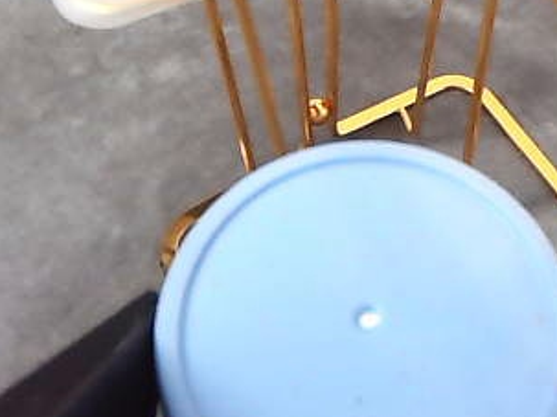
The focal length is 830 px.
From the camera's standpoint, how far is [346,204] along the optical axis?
11.9cm

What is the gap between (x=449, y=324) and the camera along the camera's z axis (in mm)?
108

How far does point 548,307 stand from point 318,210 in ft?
0.112

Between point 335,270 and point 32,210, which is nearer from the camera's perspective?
point 335,270

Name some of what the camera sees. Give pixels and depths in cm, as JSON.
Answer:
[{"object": "cup", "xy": [366, 342], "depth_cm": 10.8}]

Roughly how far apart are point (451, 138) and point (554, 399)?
0.200 m

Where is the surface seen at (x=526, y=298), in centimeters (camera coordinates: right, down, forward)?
(3.3, 1.2, 10.8)

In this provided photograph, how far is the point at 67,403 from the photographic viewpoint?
0.312ft

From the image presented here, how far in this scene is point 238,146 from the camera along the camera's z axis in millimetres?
303

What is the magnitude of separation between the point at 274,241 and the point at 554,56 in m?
0.225

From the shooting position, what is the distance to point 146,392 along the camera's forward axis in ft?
0.381

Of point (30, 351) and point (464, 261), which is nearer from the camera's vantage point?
point (464, 261)

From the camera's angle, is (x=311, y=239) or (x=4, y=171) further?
(x=4, y=171)

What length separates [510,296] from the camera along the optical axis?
0.109m

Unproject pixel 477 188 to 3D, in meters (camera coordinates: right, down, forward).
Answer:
(0.029, -0.003, 0.118)

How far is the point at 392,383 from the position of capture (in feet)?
0.343

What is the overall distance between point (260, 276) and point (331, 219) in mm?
13

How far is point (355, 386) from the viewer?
0.105m
